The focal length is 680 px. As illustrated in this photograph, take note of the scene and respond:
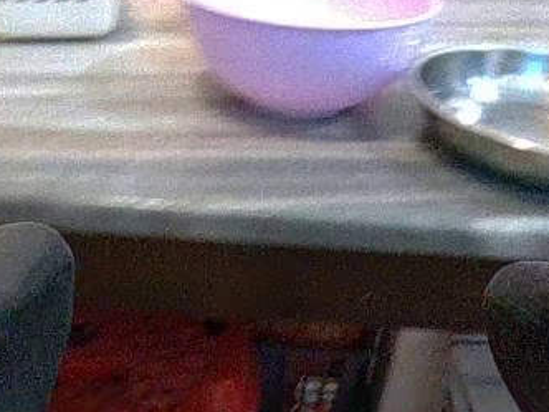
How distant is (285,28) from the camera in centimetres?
31.2

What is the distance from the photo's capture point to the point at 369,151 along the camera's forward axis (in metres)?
0.341

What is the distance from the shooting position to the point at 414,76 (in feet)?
1.170

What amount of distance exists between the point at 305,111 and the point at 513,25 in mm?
295

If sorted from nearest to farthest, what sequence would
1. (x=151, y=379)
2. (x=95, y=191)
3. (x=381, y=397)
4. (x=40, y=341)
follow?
(x=40, y=341)
(x=95, y=191)
(x=151, y=379)
(x=381, y=397)

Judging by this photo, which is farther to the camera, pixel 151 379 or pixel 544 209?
pixel 151 379

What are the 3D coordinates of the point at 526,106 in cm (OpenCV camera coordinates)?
(14.1, -5.5, 38.5)

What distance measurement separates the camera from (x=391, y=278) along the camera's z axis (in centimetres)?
30.9

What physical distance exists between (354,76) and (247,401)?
1.082 ft

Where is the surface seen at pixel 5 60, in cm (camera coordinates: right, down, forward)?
(-16.8, -9.1, 41.6)

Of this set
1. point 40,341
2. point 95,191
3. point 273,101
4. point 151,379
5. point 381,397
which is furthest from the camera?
point 381,397

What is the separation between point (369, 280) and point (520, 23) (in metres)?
0.355

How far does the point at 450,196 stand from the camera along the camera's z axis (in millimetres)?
310

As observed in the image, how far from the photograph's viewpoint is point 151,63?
42.8cm

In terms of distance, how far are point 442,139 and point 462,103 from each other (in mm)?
50

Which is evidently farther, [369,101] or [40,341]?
[369,101]

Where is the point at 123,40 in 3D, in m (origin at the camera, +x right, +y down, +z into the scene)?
(-0.104, -0.113, 0.462)

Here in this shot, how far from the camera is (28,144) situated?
32.3cm

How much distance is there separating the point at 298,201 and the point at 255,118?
0.287 feet

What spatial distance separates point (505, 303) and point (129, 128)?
0.902 ft

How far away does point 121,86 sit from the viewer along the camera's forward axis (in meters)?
0.392

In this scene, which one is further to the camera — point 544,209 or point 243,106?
point 243,106

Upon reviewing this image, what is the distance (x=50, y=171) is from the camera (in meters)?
0.303
